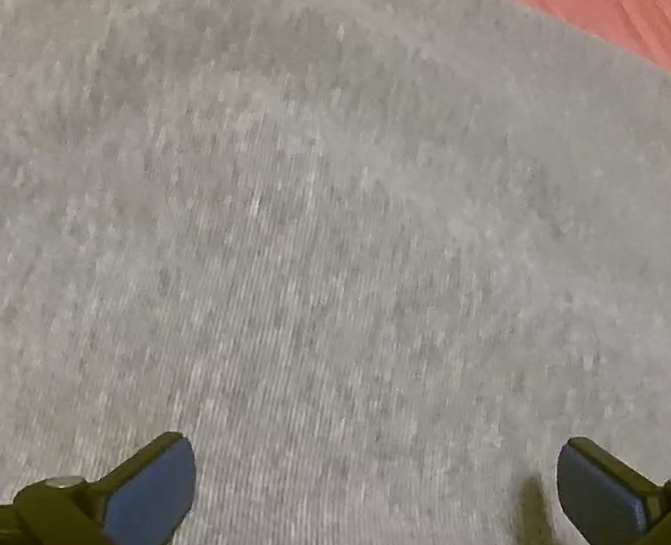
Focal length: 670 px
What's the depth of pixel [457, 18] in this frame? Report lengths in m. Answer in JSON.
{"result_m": 0.258}

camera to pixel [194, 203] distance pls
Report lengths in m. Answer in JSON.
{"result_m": 0.180}

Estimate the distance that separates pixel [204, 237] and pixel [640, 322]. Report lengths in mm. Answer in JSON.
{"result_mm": 147}

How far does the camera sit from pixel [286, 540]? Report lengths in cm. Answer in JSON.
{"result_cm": 14.6}

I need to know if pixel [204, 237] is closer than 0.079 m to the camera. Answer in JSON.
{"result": false}

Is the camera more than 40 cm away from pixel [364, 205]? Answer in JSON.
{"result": false}

